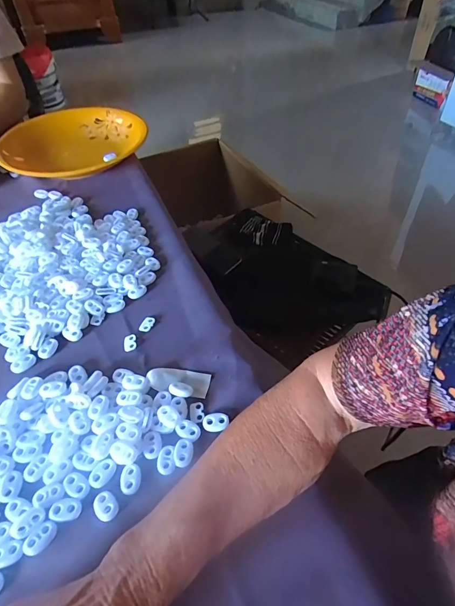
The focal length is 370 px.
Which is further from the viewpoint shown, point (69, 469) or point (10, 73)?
point (10, 73)

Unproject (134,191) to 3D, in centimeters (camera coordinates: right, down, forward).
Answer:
(-14.4, -17.4, 57.3)

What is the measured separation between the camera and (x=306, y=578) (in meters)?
0.25

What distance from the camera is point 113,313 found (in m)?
0.41

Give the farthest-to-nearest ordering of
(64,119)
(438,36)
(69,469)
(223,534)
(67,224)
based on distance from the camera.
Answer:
(438,36), (64,119), (67,224), (69,469), (223,534)

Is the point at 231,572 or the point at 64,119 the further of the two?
the point at 64,119

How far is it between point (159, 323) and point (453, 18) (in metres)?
2.11

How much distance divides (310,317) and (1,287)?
423 millimetres

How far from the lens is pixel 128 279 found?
1.428ft

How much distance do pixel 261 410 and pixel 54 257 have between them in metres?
0.32

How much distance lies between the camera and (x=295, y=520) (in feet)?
0.89

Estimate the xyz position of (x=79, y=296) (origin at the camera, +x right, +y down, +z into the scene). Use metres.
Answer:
(-0.165, -0.007, 0.417)

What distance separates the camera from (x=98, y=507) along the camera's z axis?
0.28 m

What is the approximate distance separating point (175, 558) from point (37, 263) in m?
0.36

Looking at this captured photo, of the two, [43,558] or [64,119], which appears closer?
[43,558]

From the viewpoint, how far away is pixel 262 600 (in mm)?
242

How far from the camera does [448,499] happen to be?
0.26m

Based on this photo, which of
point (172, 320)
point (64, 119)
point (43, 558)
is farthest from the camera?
point (64, 119)

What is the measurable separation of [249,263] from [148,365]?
33.8 centimetres

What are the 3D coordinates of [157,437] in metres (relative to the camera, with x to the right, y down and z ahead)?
(-0.059, 0.114, 0.315)

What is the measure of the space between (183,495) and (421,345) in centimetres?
17.9

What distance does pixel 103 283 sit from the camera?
43.2cm

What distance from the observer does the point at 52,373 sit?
357 millimetres
